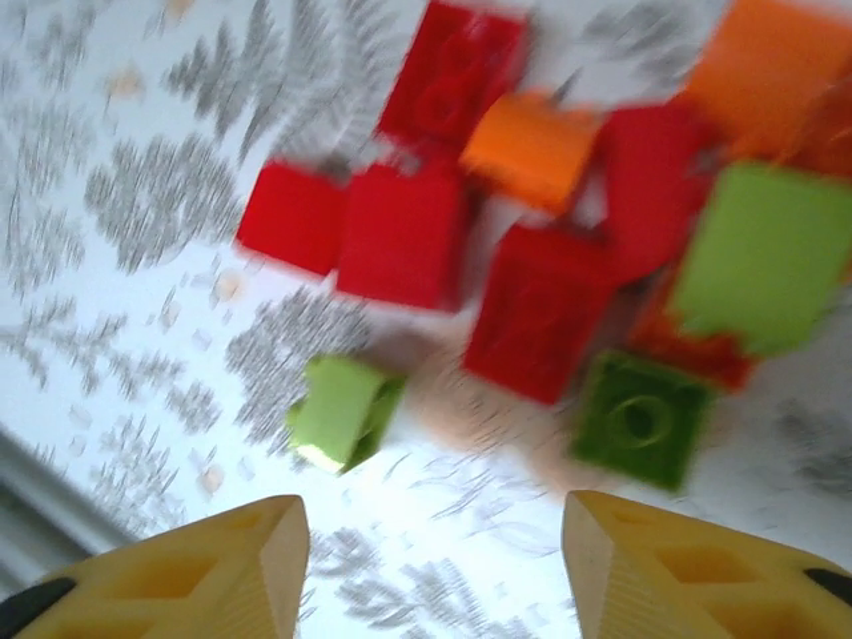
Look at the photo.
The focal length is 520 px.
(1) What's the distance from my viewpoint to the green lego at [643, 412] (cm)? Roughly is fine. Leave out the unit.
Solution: 14
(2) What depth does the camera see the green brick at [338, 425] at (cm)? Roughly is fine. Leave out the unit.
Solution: 15
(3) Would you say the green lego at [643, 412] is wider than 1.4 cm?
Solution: yes
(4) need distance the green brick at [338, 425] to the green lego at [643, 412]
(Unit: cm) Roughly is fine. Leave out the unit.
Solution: 9
